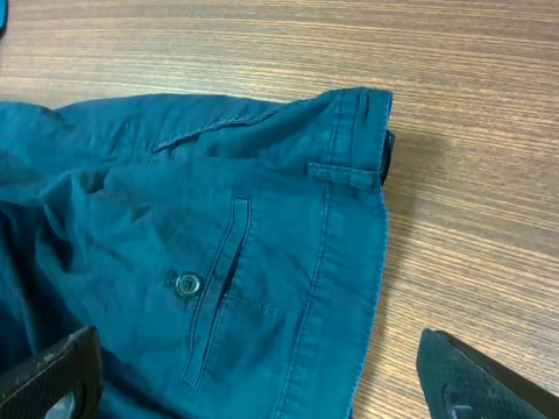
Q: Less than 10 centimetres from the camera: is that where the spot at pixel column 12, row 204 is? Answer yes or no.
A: No.
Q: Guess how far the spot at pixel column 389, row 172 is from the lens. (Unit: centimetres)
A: 24.8 centimetres.
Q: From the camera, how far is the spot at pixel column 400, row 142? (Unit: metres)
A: 0.251 metres.
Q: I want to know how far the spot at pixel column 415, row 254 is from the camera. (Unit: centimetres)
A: 23.0 centimetres.
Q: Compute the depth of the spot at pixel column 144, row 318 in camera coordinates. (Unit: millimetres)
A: 246 millimetres.
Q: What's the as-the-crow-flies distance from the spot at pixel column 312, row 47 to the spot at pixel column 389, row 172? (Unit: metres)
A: 0.120 metres.
